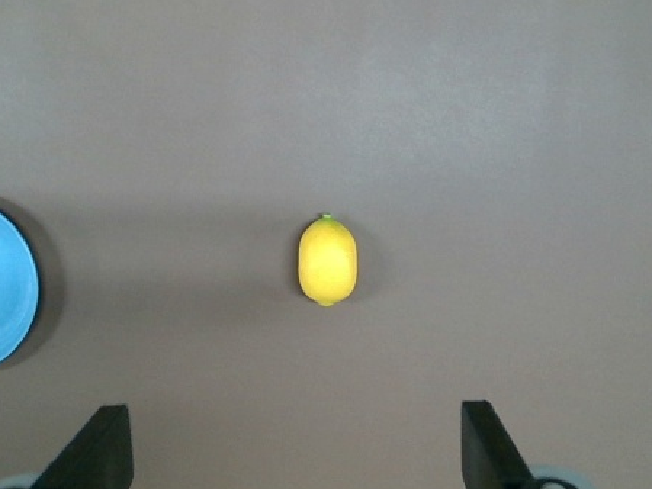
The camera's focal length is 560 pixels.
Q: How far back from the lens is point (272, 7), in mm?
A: 565
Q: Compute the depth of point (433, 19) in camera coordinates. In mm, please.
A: 567
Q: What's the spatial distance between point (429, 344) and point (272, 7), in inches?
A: 16
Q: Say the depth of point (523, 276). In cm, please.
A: 61
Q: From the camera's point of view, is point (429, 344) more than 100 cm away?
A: No.
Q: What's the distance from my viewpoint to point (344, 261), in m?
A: 0.55
